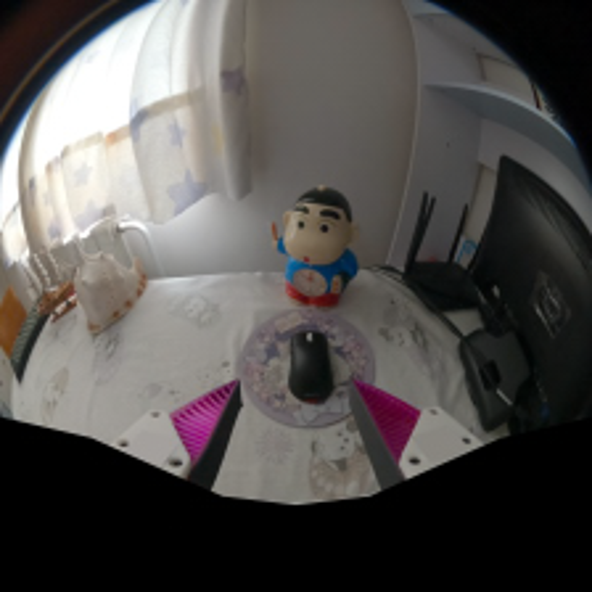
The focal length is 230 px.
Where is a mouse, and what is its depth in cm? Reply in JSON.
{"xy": [310, 373], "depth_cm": 32.4}
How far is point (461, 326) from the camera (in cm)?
43.1
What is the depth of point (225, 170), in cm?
50.1
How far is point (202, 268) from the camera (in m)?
0.799
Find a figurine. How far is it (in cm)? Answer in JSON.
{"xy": [318, 228], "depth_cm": 33.5}
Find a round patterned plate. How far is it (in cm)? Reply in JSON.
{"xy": [262, 368], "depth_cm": 36.4}
